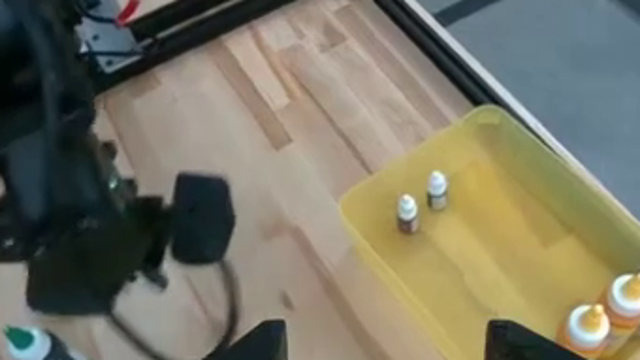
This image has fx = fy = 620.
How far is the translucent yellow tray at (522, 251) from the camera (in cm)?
56.7
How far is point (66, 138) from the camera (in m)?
0.328
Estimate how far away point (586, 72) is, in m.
1.778
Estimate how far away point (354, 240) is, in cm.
54.8
